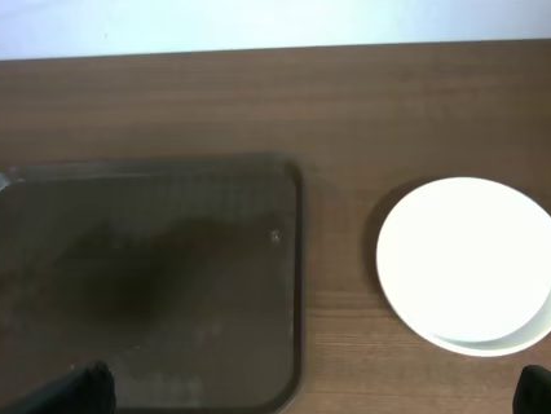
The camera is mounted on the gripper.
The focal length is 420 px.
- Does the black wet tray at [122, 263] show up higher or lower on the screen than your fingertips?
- In the frame, the black wet tray at [122, 263] appears higher than the fingertips.
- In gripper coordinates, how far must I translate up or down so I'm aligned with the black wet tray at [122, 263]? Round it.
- It's 15 cm down.
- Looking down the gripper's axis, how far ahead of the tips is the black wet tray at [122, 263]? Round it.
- I'd say 33 cm.
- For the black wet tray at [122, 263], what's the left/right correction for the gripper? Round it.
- Roughly 21 cm to the left.
